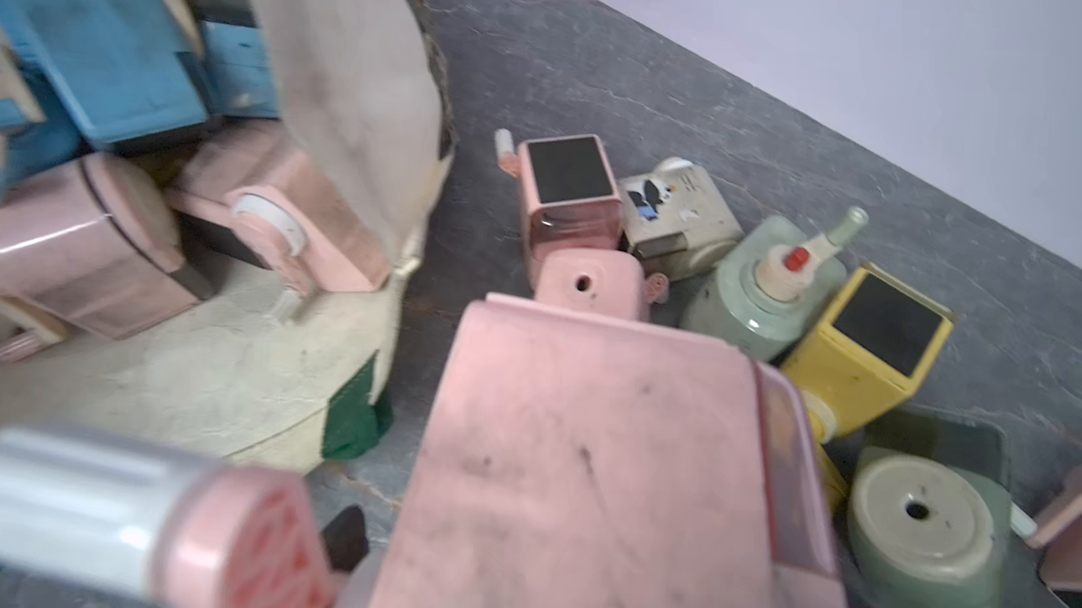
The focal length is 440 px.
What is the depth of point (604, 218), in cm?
25.1
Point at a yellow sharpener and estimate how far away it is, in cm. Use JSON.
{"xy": [857, 368], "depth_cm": 21.2}
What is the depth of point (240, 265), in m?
0.28
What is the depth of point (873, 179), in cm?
37.7
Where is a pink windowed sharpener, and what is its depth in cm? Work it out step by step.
Location: (569, 196)
Opposite edges: (521, 207), (615, 183)
Size in pixels = √((615 - 521)² + (207 - 183)²) = 97 px
Physical size ≈ 5.6 cm
Depth = focal length · physical size / size in pixels = 440 · 5.6 / 97 = 25.4 cm
